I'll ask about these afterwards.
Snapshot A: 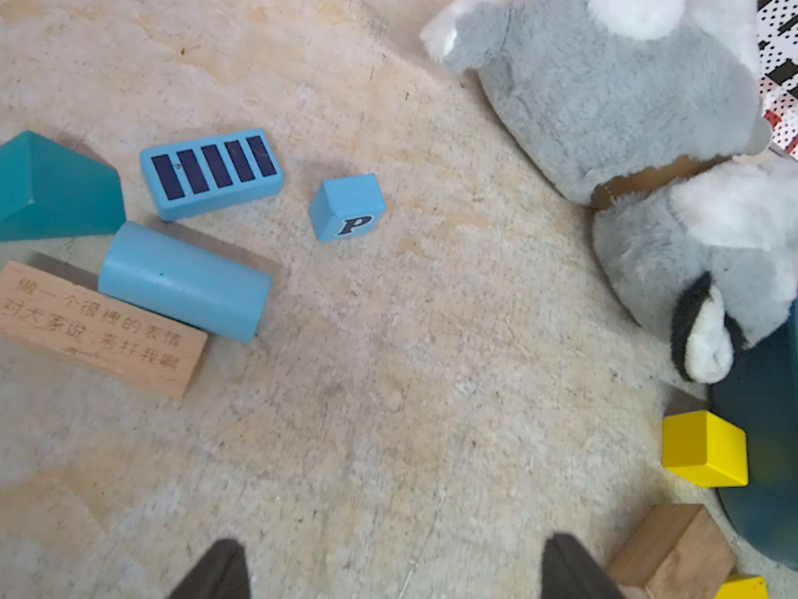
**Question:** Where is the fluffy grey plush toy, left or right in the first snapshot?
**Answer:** right

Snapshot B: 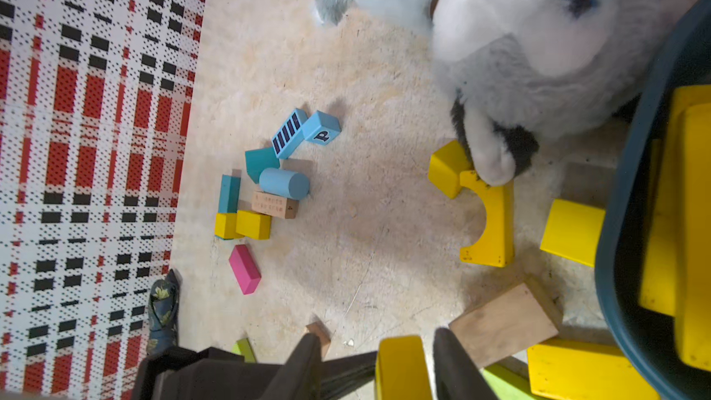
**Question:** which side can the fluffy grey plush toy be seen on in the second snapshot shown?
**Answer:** right

